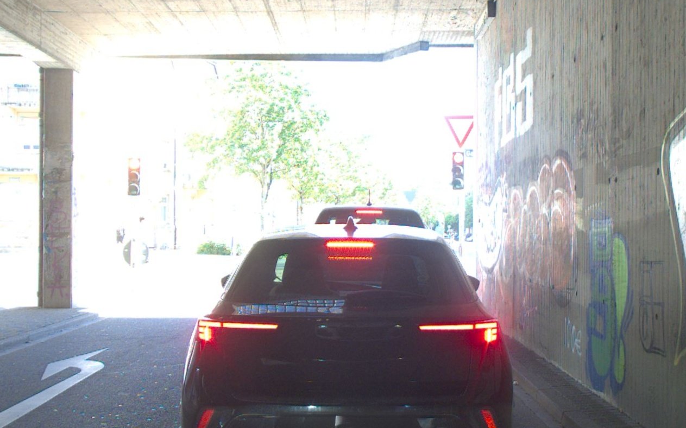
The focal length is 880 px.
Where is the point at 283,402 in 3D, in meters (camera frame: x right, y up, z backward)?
(-0.28, -0.86, -4.21)

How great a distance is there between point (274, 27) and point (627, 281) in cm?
962

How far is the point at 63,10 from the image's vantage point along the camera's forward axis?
1398 cm

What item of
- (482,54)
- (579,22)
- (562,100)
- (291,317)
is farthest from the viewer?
(482,54)

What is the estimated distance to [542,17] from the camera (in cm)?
1026

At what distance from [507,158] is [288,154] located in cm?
4946

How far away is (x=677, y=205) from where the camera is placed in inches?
235

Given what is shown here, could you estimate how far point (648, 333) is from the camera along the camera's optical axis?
6.46 meters

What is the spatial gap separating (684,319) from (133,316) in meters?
11.3

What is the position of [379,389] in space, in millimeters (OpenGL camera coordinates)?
(184, -823, -4303)

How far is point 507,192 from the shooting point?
496 inches

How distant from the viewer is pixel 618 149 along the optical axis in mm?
7264

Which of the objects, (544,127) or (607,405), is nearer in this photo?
(607,405)

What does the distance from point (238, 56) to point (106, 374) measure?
377 inches

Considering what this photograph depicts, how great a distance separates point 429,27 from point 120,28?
534 cm

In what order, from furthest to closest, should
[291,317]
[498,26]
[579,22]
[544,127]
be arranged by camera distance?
1. [498,26]
2. [544,127]
3. [579,22]
4. [291,317]

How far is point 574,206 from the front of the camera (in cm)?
881

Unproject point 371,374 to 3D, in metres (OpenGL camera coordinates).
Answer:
(0.14, -0.73, -4.15)

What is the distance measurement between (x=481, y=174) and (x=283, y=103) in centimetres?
4036

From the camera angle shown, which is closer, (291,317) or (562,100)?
(291,317)

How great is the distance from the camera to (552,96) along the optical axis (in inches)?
385

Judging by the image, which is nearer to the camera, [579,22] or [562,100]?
[579,22]

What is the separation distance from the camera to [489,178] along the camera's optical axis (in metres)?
14.3
